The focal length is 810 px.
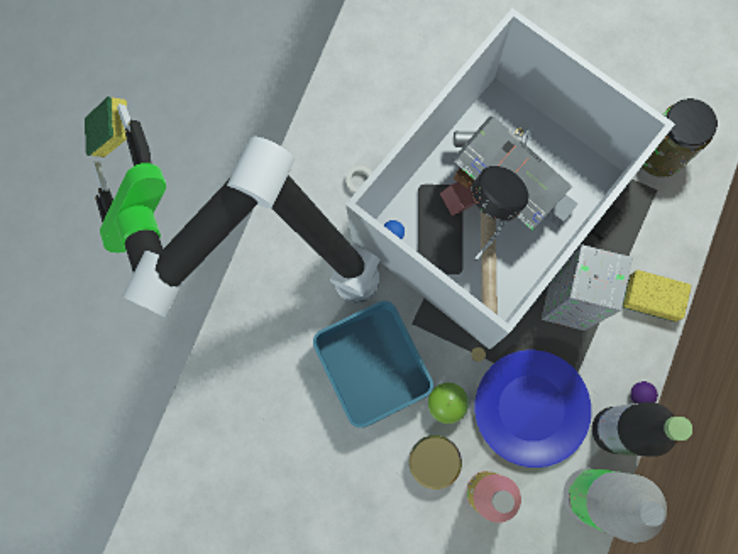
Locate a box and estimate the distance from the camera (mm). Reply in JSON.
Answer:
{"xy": [517, 160], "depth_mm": 1263}

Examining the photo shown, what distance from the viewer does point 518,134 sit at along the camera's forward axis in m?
1.366

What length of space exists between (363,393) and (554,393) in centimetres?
31.6

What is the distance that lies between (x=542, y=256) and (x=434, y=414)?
33.0cm

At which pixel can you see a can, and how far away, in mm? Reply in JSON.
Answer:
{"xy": [435, 461], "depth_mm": 1291}

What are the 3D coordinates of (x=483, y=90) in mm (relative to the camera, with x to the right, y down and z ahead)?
(204, -330, 1436)

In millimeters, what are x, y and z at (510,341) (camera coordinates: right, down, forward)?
(238, 108, 1359)

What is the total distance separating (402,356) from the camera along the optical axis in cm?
135.6

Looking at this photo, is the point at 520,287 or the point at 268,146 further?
the point at 520,287

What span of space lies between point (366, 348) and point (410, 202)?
265 mm

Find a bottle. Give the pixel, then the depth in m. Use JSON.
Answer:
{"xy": [616, 504], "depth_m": 1.057}

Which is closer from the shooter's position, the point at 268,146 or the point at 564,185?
the point at 268,146

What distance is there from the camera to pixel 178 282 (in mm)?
986

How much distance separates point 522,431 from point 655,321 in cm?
29.4

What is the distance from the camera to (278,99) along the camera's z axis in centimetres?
236.0

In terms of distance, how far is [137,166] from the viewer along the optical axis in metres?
1.016

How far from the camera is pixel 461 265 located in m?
1.375

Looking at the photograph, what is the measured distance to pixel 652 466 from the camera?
6.256 ft

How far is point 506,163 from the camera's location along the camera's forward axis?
1265 millimetres
